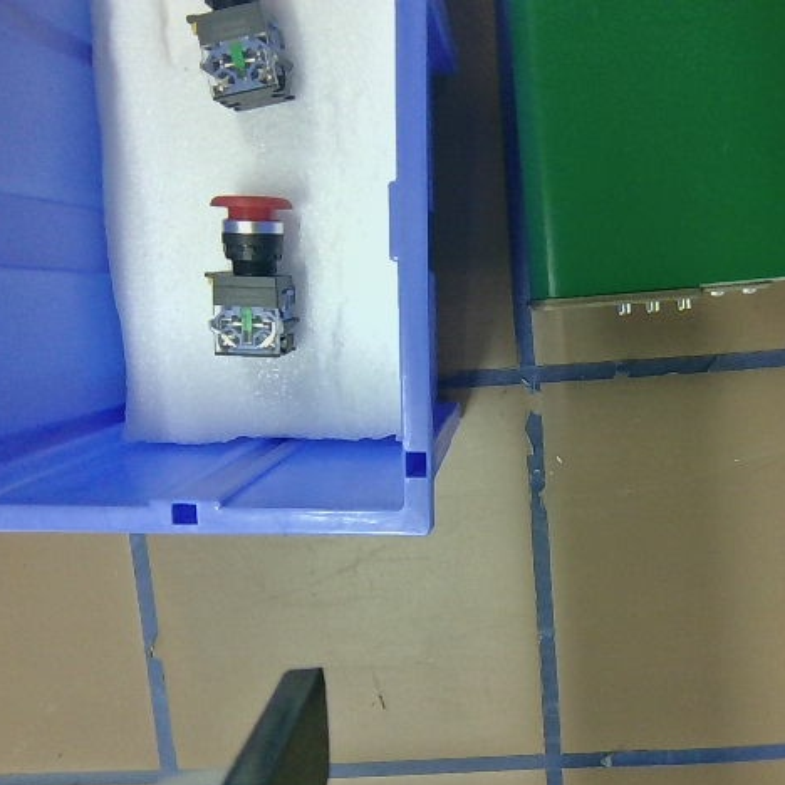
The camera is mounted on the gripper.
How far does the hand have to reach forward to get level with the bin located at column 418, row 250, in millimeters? 150 mm.
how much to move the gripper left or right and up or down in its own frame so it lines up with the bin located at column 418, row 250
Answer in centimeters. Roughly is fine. Left: 4 cm, up: 10 cm.
